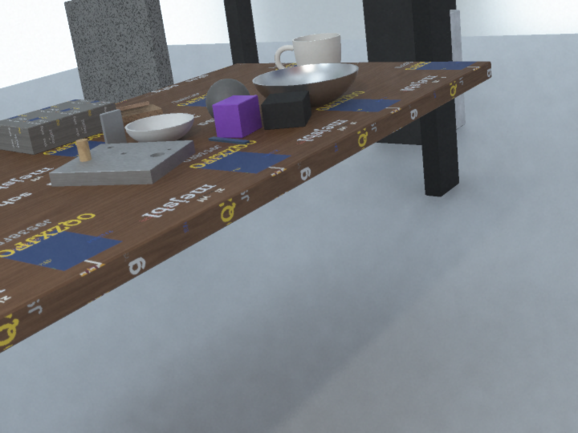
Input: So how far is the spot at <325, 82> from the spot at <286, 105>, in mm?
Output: 96 mm
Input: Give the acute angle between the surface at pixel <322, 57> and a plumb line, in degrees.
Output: 6°
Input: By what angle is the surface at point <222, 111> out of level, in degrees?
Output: 90°
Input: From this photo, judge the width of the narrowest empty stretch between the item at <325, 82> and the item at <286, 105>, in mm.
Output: 8 mm
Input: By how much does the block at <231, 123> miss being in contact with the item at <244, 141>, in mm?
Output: 5 mm
